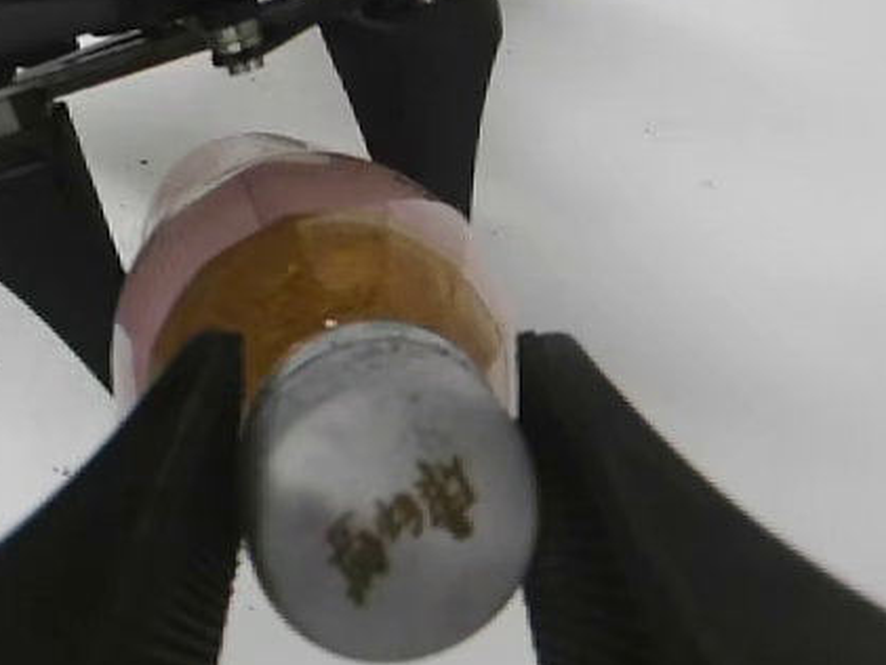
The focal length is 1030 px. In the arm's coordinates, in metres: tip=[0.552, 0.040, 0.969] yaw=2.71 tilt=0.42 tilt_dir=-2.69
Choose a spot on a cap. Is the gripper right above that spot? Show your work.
Cap: pixel (390, 518)
Going straight down, the gripper lands at: (384, 418)
Offset right in the picture ≈ -0.007 m
Offset up in the picture ≈ -0.002 m
Picture right, in the arm's axes = (cos(yaw), sin(yaw)) = (cos(2.71), sin(2.71)) = (-0.908, 0.418)
Picture up, in the arm's axes = (-sin(yaw), cos(yaw)) = (-0.418, -0.908)
Move = offset right × picture right + offset up × picture up = -0.007 × (-0.908, 0.418) + (-0.002) × (-0.418, -0.908) = (0.007, -0.001) m
New position = tip + move = (0.552, 0.040) + (0.007, -0.001) = (0.559, 0.039) m
Distance to move = √(0.007² + (-0.001)²) = 0.007 m
Lined up (within 0.02 m)? 0.007 < 0.02, so yes
